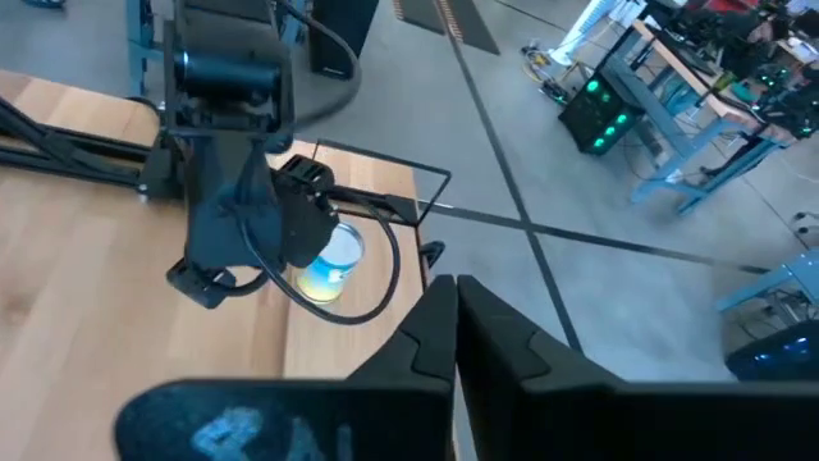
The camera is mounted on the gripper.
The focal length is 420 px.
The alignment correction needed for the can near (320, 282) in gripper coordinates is 5 inches left and 8 inches down.
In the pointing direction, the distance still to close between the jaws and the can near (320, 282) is 14 inches.
